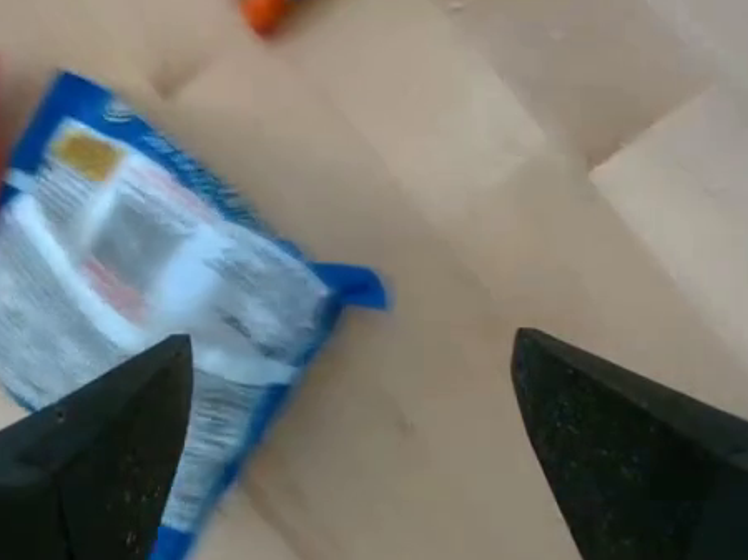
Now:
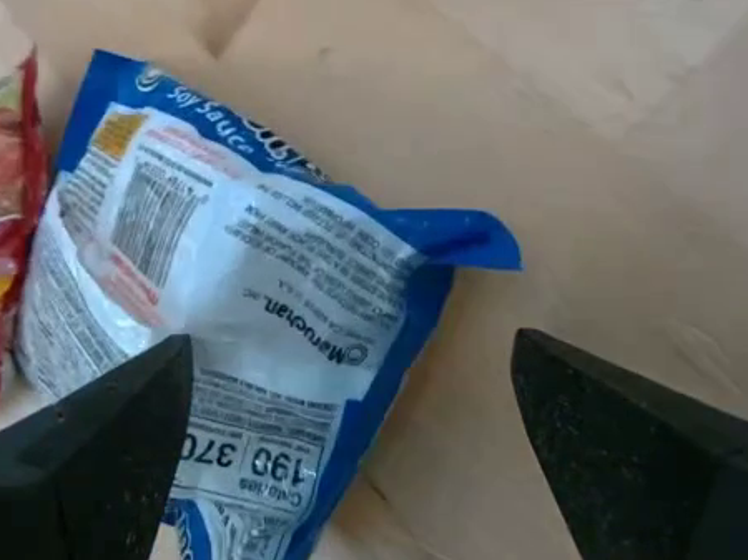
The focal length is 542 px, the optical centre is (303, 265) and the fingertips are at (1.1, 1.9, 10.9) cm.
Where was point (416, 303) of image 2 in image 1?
[324, 324]
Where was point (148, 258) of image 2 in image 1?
[132, 272]
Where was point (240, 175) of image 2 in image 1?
[212, 222]
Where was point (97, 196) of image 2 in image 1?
[67, 208]
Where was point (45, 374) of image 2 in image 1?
out of view
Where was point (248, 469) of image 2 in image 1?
[194, 426]
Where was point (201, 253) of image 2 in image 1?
[183, 276]
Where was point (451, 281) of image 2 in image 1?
[340, 311]
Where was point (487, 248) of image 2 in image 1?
[366, 293]
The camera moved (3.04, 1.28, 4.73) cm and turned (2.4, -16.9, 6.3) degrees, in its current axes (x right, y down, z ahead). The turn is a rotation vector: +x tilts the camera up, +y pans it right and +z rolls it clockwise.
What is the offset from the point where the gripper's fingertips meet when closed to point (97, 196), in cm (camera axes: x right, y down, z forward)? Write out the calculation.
Match in image 1: (67, 208)
Lens distortion: small
Corrected for the turn = (67, 208) rotated by (-2.4, 16.9, -6.3) degrees = (237, 250)
Disparity in x = 237 - 97 = 140 px
Pixels from centre = 237 - 303 = -66 px
Depth = (focal length * move right - pixels from centre * move ahead) / disparity = (542 * 3.04 - (-66) * 4.73) / 140 = (1647.68 - (-312.18)) / 140 = 1959.86 / 140 = 14.0 cm
Right of the camera = (x - centre x) * depth / focal length = (97 - 303) * 14.0 / 542 = -5.3 cm
Down from the camera = (y - centre y) * depth / focal length = (196 - 265) * 14.0 / 542 = -1.8 cm
Offset = (right, down, depth) - fingertips = (-5.3, -1.8, 14.0) - (1.1, 1.9, 10.9) = (-6.4, -3.7, 3.1) cm
Between the fingers? no
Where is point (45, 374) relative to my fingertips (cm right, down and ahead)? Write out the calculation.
Match in image 1: out of view, so can't triangulate
Depth by eye ~ 15.2 cm
Right of the camera = (x - centre x) * depth / focal length = (45 - 303) * 15.2 / 542 = -7.2 cm
Down from the camera = (y - centre y) * depth / focal length = (374 - 265) * 15.2 / 542 = 3.1 cm
Offset = (right, down, depth) - fingertips = (-7.2, 3.1, 15.2) - (1.1, 1.9, 10.9) = (-8.3, 1.2, 4.3) cm
Between the fingers? no
